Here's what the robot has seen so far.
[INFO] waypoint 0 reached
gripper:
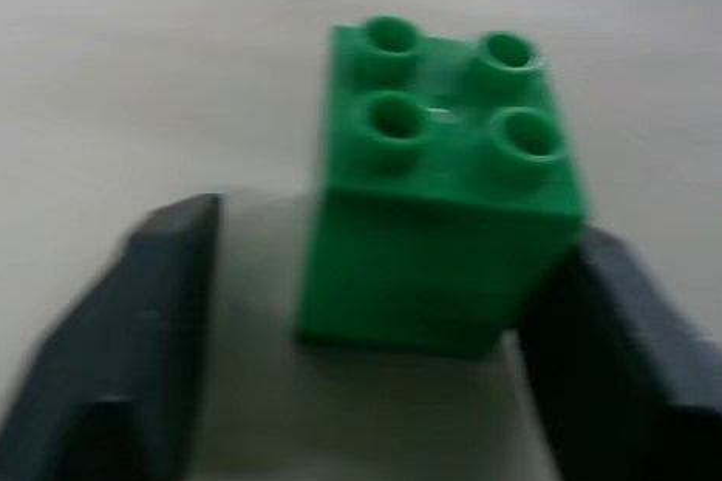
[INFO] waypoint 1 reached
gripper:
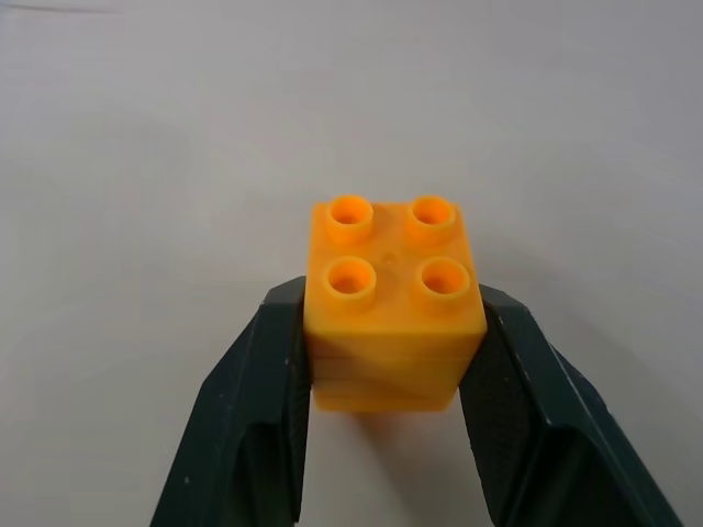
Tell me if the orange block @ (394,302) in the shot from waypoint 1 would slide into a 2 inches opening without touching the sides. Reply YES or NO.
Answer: YES
